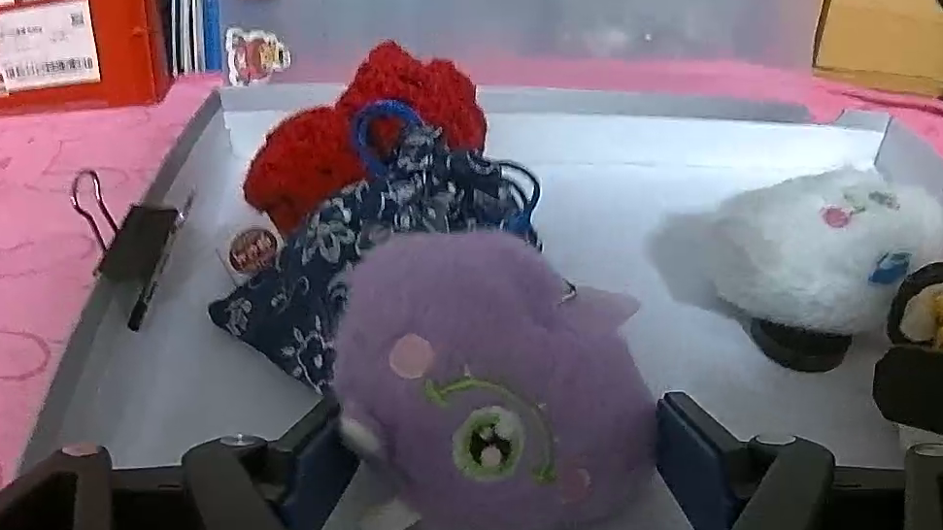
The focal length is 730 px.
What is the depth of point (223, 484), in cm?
8.4
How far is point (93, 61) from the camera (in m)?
0.31
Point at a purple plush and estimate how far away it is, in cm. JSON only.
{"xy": [486, 382], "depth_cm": 14.2}
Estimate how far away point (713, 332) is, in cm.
21.7
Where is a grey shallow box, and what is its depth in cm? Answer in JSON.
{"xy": [631, 173], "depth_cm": 28.4}
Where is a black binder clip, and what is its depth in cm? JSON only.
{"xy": [135, 255], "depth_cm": 17.9}
